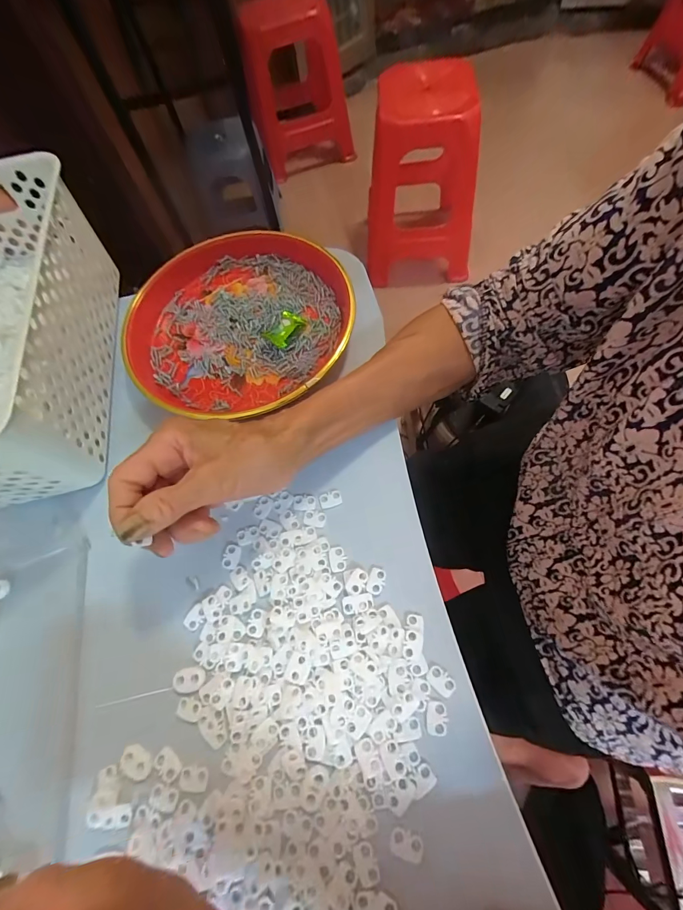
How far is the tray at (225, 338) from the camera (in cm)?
36.6
